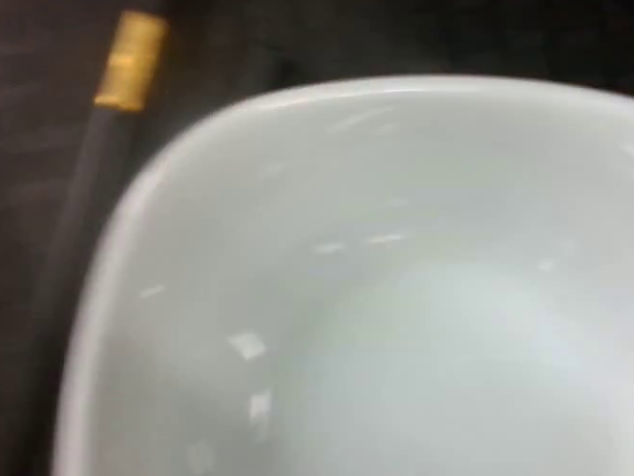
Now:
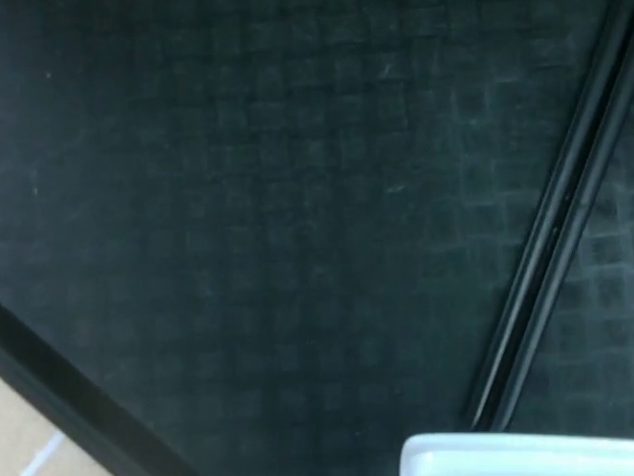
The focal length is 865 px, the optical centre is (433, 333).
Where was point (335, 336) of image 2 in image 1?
out of view
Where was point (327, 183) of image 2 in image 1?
out of view
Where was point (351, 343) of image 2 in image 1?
out of view
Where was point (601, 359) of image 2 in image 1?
out of view
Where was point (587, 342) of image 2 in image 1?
out of view
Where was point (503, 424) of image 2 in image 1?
out of view
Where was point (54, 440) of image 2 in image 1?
out of view
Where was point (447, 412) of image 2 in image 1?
out of view
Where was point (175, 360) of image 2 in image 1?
out of view
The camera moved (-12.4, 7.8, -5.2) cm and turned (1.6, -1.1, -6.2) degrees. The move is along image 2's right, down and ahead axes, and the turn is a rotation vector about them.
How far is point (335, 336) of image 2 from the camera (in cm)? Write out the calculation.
Match in image 1: out of view, so can't triangulate
Estimated depth ~ 22.8 cm
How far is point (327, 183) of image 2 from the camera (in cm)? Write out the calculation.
Match in image 1: out of view, so can't triangulate
Estimated depth ~ 23.2 cm
